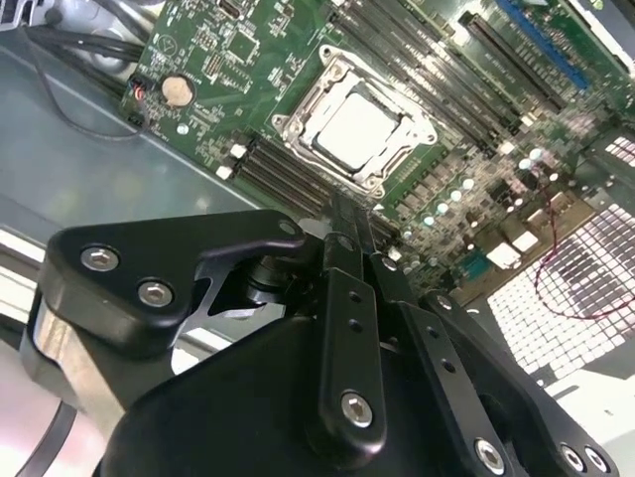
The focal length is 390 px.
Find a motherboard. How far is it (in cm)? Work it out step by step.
Pixel: (438, 111)
Edges: (168, 144), (591, 144)
Span in the image = 591 − 168 = 423 px
Physical span ≈ 31.2 cm
Depth = focal length × physical span / span in the image = 390 × 31.2 / 423 = 28.8 cm
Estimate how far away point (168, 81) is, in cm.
26.2
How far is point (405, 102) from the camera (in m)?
0.27
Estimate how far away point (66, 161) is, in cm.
21.9
